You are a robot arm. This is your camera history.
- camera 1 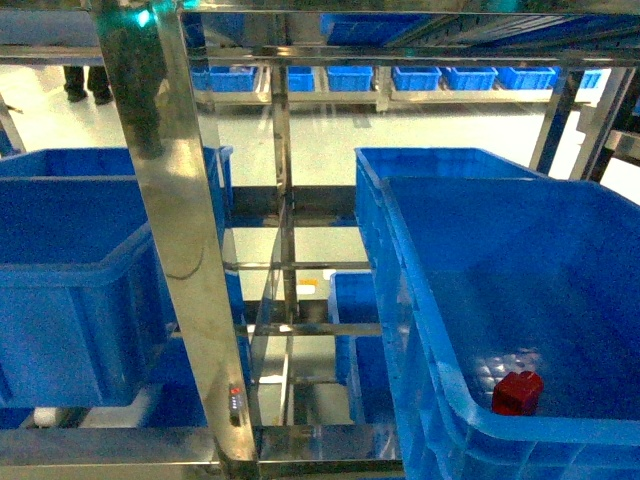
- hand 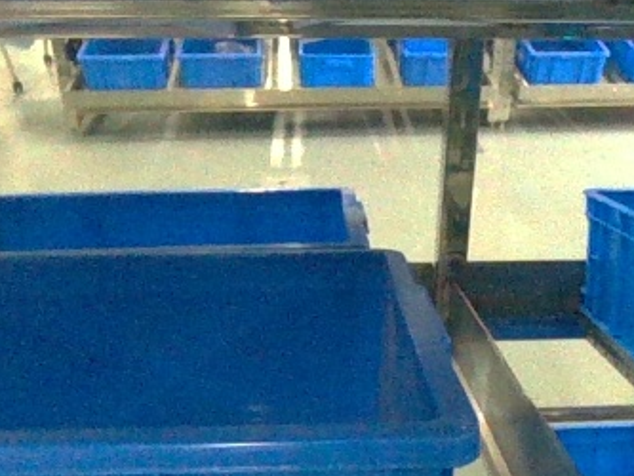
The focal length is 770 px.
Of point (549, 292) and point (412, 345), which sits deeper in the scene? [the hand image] point (549, 292)
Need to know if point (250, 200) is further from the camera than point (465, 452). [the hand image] yes
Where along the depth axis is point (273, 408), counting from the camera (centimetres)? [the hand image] 65.1 centimetres
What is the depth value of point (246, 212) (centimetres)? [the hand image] 94.7 centimetres
